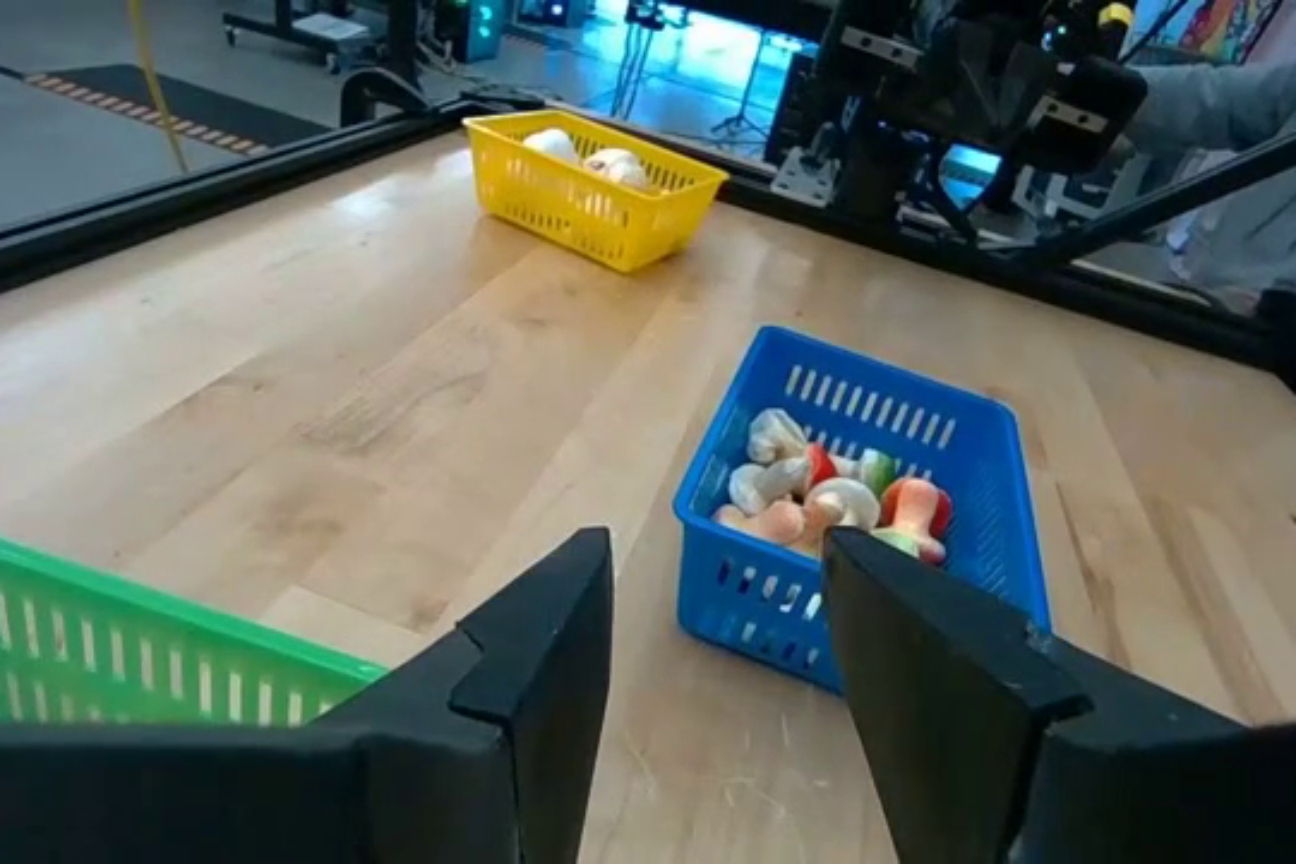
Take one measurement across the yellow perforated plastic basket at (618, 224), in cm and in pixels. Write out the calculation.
Real span ≈ 16.0 cm
Opposite edges: (471, 141), (694, 230)
Span in the image = √((694 − 471)² + (230 − 141)²) = 240 px
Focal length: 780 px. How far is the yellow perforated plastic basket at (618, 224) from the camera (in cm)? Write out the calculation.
Distance from the camera = focal length × real span ÷ span in the image = 780 × 16.0 ÷ 240 = 52.0 cm
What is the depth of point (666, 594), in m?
0.279
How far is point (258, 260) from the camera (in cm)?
41.5
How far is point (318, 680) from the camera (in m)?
0.163
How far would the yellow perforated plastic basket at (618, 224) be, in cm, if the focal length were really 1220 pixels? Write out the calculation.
Distance from the camera = focal length × real span ÷ span in the image = 1220 × 16.0 ÷ 240 = 81.3 cm
